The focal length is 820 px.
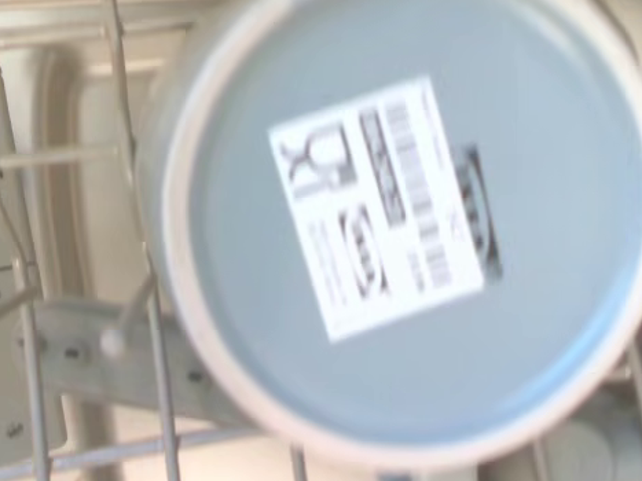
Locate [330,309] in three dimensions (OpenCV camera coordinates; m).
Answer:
(0.001, 0.010, 0.124)

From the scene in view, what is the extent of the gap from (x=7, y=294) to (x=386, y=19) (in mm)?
347

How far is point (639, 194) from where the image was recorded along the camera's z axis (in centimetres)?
12.5

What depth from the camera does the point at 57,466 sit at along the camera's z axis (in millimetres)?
209

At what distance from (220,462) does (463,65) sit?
431mm

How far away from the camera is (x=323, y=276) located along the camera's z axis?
4.84 inches

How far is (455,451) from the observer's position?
0.413 feet

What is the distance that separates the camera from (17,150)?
1.412 feet

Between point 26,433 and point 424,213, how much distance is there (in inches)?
14.22

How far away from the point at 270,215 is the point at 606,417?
0.15 metres

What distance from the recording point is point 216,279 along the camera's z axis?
0.12 m

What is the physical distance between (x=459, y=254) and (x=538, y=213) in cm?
1.3

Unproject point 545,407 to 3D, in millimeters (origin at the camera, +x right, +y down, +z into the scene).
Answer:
(34, 25, 127)

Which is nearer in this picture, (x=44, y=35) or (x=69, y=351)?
(x=69, y=351)

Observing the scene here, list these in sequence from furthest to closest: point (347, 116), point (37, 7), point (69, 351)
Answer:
point (37, 7), point (69, 351), point (347, 116)

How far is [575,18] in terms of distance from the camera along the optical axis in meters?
0.12

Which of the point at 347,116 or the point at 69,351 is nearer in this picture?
the point at 347,116

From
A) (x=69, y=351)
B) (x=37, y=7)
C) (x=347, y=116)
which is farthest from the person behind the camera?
(x=37, y=7)

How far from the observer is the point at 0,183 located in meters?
0.41

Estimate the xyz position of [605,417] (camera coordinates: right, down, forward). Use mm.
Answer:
(77, 48, 230)

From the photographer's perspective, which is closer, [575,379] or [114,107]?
[575,379]

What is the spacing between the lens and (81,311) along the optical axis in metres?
0.24

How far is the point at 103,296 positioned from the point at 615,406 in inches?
12.11
